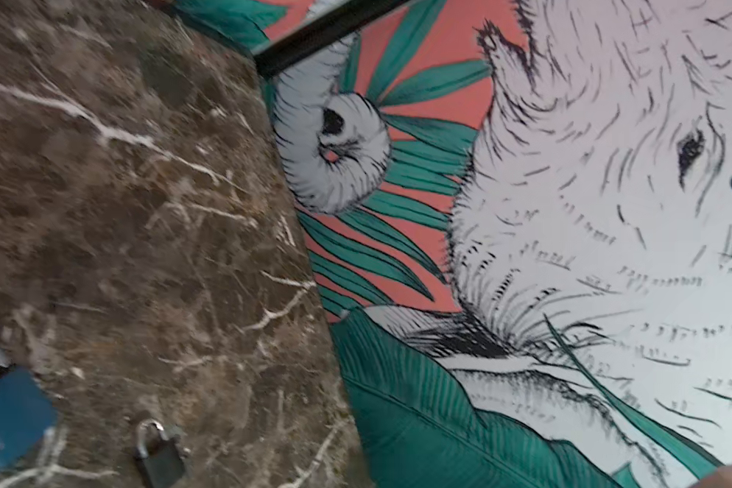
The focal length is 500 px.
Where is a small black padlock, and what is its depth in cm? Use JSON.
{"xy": [160, 464], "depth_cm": 36.8}
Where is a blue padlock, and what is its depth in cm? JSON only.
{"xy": [4, 419], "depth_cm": 27.8}
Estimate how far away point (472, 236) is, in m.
0.670
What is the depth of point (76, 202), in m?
0.373
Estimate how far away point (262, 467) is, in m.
0.481
